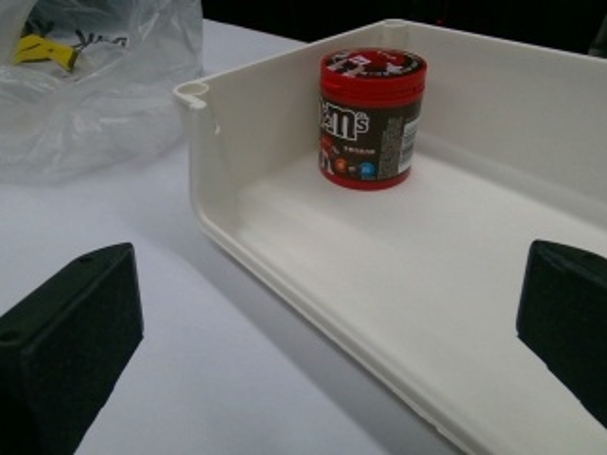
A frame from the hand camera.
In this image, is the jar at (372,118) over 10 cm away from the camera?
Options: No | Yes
Yes
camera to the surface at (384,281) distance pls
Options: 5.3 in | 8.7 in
8.7 in
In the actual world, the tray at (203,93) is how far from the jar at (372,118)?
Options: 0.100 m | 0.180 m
0.100 m
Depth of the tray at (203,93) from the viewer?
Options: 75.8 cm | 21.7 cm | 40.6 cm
21.7 cm
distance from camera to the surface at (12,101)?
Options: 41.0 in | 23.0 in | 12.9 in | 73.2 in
12.9 in
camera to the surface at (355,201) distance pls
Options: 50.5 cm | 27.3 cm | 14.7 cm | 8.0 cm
27.3 cm
